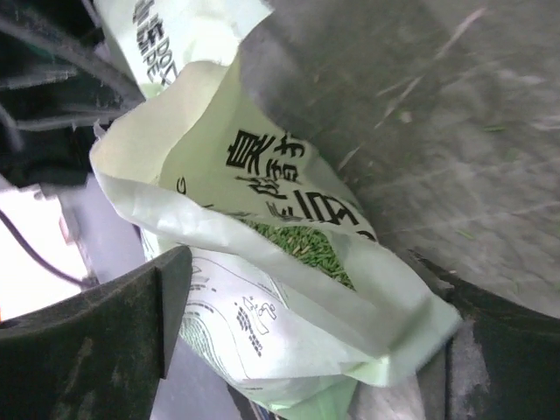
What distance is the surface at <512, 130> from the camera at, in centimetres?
16.8 cm

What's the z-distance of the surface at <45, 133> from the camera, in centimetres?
40.2 cm

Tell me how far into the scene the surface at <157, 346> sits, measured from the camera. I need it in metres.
0.119 m

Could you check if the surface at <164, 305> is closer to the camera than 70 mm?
nope

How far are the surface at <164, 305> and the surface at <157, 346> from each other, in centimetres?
1.2 cm

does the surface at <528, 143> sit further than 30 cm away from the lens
nope

